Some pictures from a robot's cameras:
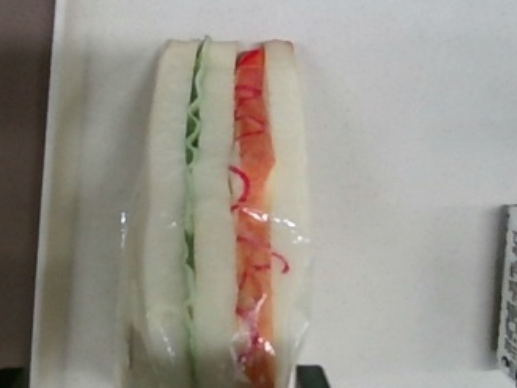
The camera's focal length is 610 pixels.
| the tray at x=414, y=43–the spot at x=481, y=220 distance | 3.2 in |
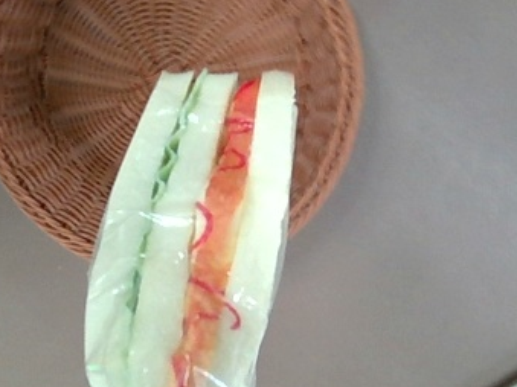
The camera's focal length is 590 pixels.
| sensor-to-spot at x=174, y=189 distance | 6.2 in |
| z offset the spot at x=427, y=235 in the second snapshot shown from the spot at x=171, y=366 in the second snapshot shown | 14.0 in |
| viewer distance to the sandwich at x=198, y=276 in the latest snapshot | 5.6 in |
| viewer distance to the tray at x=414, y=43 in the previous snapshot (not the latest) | 9.2 in |
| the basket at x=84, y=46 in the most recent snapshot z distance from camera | 18.2 in |
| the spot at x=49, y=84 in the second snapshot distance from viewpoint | 18.6 in |
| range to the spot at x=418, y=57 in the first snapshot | 9.2 in |
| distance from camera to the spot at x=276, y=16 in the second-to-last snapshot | 8.8 in |
